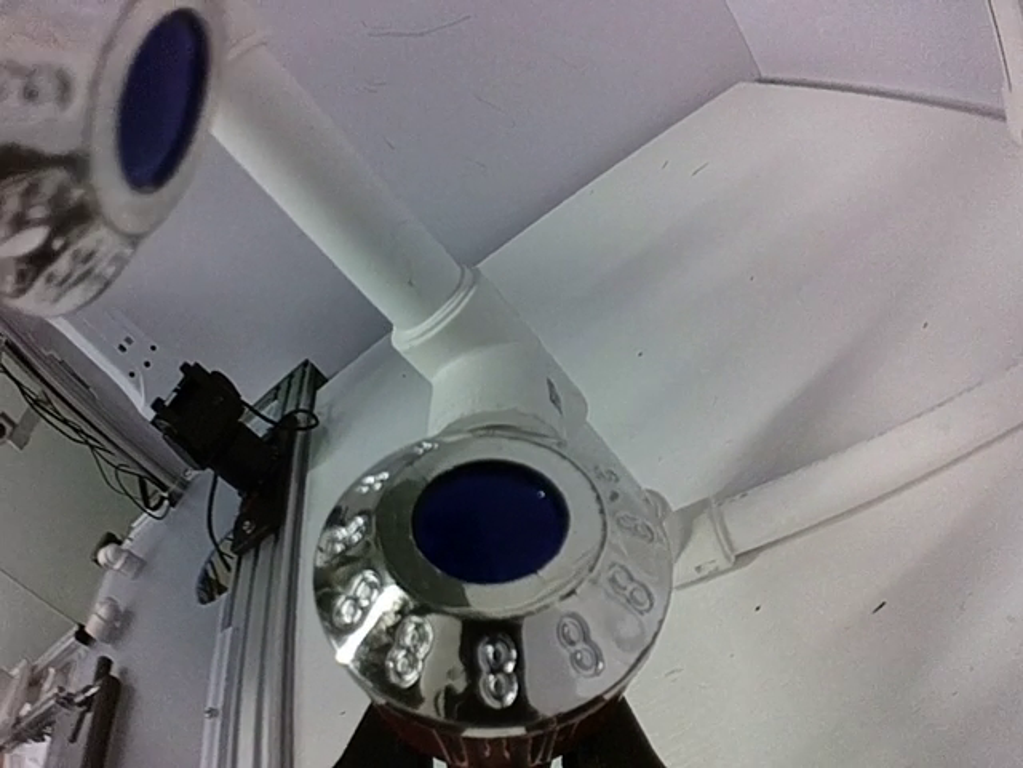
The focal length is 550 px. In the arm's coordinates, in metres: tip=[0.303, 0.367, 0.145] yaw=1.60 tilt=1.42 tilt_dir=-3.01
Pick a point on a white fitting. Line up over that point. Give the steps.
White fitting: at (272, 127)
Spot straight below the gripper: below the image
Error right in the image ≈ -0.005 m
Error up in the image ≈ 0.083 m
Image right, in the arm's axes = (cos(yaw), sin(yaw)) = (cos(1.60), sin(1.60)) = (-0.029, 1.000)
Image up, in the arm's axes = (-sin(yaw), cos(yaw)) = (-1.000, -0.029)
Move = error right * image right + error up * image up = -0.005 * (-0.029, 1.000) + 0.083 * (-1.000, -0.029) = (-0.083, -0.007) m
New position = tip + move = (0.303, 0.367) + (-0.083, -0.007) = (0.220, 0.360) m
Distance to move = sqrt((-0.083)^2 + (-0.007)^2) = 0.083 m
Lined up to begin with (within 0.02 m)? 0.083 >= 0.02, so no
